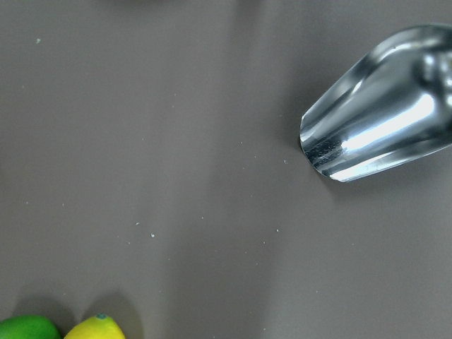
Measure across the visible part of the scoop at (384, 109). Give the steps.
Actual size ~ 9.1 cm
Opposite edges: (365, 55), (403, 162)
Size in the image = sqrt((403 - 365)**2 + (162 - 55)**2) = 114 px
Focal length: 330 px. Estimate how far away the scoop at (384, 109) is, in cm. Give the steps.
Distance = focal length * actual size / size in the image = 330 * 9.1 / 114 = 26.3 cm
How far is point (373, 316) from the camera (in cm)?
27.3
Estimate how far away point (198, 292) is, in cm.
30.0
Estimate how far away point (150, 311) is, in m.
0.306
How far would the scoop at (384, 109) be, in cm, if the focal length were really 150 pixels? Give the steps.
Distance = focal length * actual size / size in the image = 150 * 9.1 / 114 = 12.0 cm
